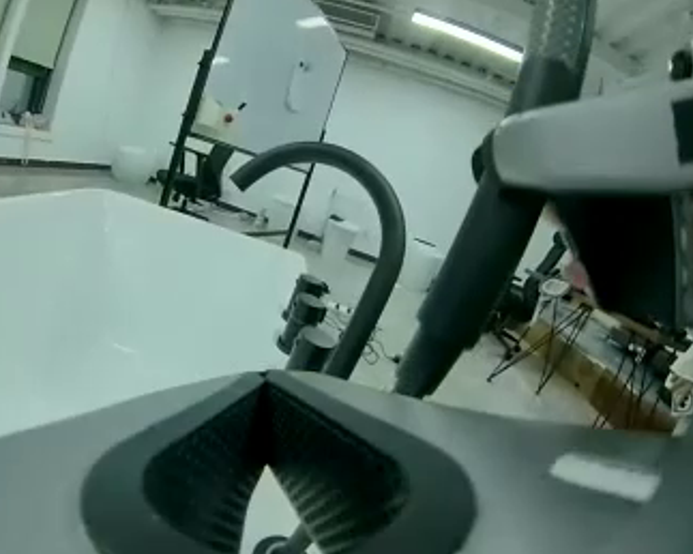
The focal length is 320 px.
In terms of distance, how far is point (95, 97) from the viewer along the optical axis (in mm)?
2770

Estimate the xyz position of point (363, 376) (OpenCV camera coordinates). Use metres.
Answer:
(0.096, 0.505, 1.681)

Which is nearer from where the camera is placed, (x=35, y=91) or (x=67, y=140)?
(x=35, y=91)

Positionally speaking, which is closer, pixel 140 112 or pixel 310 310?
pixel 310 310

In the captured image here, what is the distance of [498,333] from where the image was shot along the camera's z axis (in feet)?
9.764

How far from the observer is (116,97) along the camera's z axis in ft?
10.176

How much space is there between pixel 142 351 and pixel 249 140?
1007 millimetres

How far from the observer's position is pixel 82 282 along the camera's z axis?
76.4 cm

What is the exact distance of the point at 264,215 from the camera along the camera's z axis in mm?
3812

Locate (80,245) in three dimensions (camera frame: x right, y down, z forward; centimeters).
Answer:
(-76.9, -6.6, 74.0)

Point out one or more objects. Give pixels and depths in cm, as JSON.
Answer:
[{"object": "faucet", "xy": [391, 243], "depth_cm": 31.2}]

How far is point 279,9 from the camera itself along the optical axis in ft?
3.668

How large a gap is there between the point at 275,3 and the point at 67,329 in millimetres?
1502

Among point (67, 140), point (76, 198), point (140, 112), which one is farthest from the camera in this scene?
point (140, 112)

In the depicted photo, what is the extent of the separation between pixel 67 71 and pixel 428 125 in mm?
4404

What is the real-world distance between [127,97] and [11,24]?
1970 mm

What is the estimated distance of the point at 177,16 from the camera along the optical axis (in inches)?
122.74

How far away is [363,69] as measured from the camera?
3.646 m
